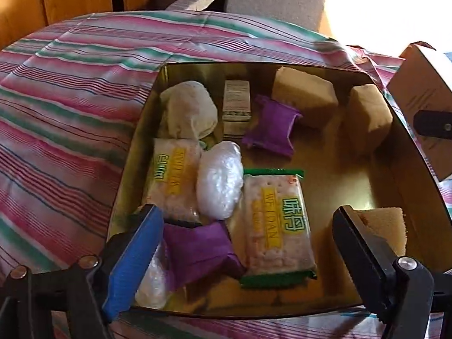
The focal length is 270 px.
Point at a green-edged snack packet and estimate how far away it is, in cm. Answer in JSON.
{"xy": [280, 259], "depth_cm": 17.9}
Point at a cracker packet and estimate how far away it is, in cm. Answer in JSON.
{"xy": [174, 157], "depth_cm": 23.8}
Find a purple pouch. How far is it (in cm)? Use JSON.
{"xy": [199, 251], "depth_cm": 17.1}
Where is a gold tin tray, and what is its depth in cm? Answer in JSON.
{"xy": [395, 177], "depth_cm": 27.0}
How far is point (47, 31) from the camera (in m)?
0.511
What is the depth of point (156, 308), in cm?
14.1
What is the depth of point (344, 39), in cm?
94.4
